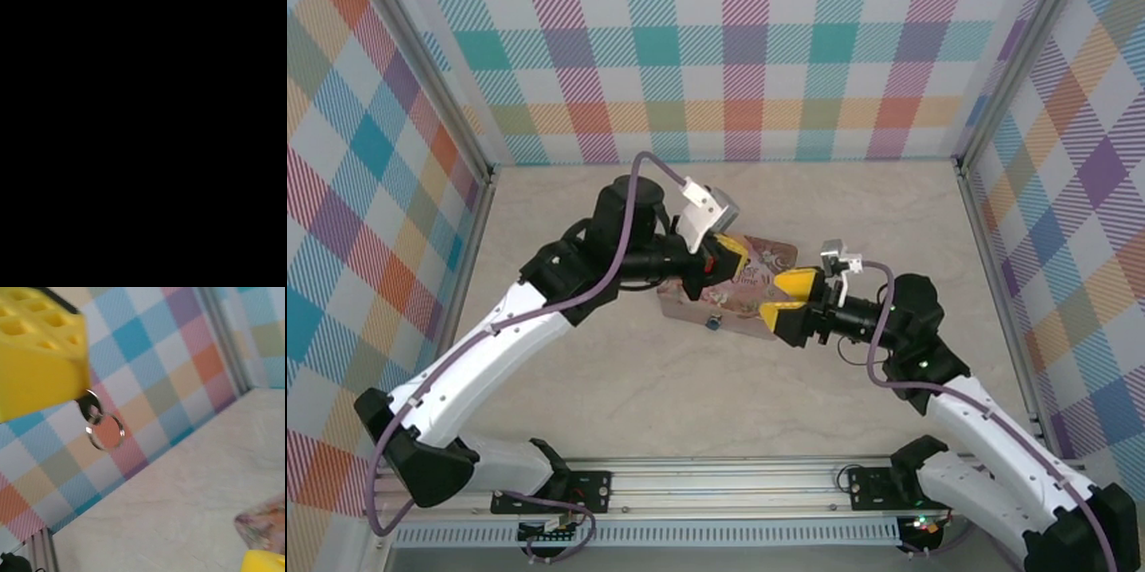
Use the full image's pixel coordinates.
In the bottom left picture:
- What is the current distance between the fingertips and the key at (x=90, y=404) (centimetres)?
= 5.8
